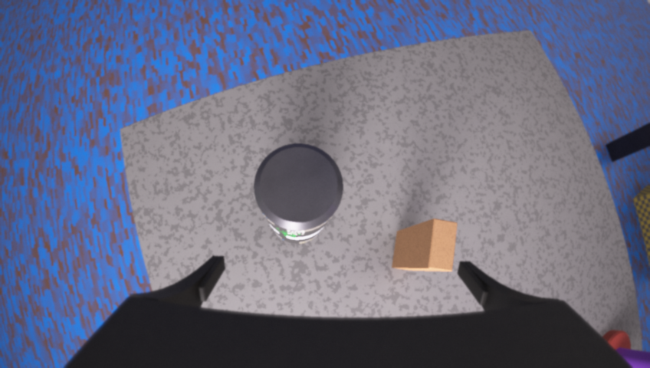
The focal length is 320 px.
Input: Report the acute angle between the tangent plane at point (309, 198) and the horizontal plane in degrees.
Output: 0
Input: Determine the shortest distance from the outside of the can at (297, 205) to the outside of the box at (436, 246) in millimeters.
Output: 74
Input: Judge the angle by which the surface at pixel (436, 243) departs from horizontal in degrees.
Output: 1
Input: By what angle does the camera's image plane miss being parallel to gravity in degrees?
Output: 75
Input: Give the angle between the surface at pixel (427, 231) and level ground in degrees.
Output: 90
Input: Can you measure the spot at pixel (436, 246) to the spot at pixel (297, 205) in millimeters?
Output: 111
